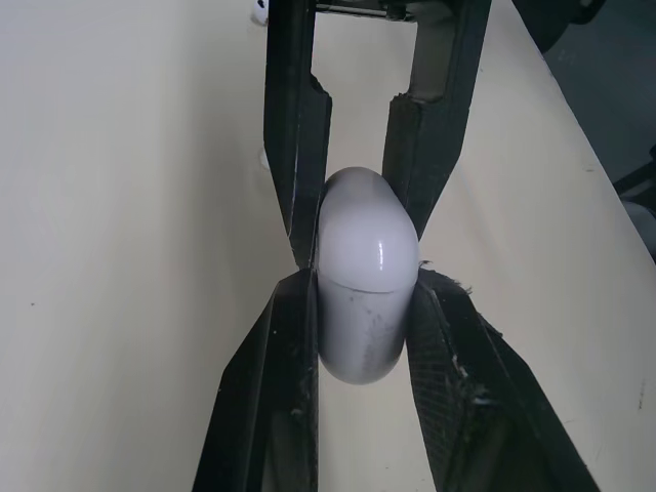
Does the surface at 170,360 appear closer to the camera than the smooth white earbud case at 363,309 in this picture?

Nope.

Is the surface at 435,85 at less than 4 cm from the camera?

Nope.

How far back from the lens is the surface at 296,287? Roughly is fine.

Roughly 8 cm.

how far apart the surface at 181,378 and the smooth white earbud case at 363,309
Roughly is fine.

~12 cm

